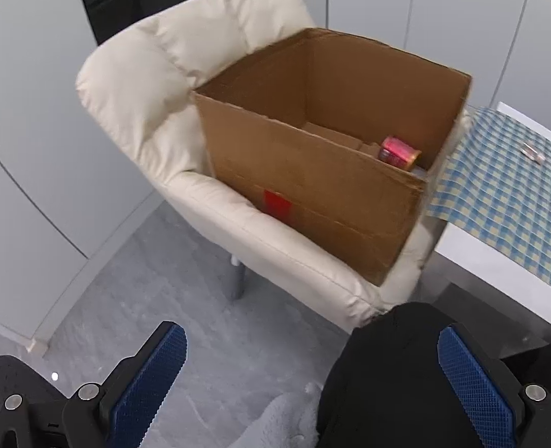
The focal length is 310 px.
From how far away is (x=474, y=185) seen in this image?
45.9cm

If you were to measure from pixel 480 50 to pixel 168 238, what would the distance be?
1460 mm

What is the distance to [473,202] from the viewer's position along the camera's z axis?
17.22 inches

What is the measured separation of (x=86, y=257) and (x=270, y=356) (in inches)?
27.04

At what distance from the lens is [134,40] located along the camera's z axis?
15.73 inches

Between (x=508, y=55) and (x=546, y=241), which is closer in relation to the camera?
(x=546, y=241)

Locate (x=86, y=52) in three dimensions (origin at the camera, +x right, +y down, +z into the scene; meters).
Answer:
(-0.500, -0.442, 0.608)

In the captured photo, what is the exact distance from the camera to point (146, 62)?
41.3 cm

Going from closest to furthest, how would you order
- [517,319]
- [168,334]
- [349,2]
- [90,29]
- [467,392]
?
[467,392], [168,334], [517,319], [90,29], [349,2]

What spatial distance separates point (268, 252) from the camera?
0.349 meters

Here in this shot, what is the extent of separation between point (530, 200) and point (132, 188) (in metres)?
1.100

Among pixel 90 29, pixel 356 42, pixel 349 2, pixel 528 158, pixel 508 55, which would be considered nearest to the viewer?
pixel 356 42

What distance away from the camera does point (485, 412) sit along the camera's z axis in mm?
61

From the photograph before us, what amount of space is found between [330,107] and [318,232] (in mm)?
298

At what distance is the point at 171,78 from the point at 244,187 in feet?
0.731

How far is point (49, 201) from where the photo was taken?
718 mm

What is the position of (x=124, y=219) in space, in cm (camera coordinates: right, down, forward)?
(-53.1, -2.0, 100.7)

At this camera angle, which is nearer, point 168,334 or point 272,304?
point 168,334

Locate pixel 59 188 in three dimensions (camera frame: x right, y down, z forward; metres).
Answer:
(-0.622, -0.108, 0.733)

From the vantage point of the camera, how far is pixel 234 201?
393 millimetres

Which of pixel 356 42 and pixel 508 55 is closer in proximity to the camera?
pixel 356 42

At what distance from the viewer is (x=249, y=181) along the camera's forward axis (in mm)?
430

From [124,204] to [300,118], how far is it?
685 mm
